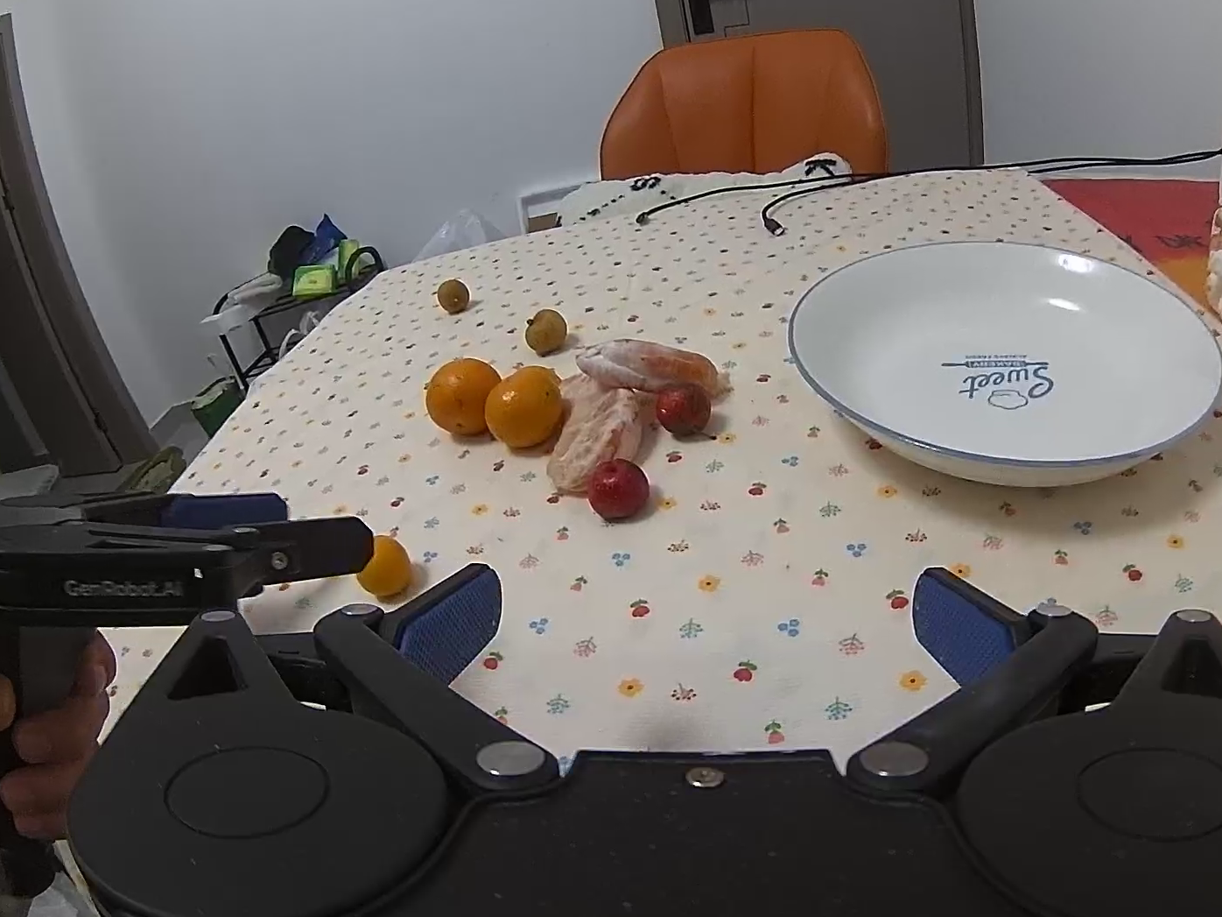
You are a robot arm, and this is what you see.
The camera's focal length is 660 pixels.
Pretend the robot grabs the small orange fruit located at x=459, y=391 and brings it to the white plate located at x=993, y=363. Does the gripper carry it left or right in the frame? right
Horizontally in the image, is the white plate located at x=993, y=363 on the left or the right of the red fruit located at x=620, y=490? right
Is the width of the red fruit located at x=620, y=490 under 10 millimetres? nope
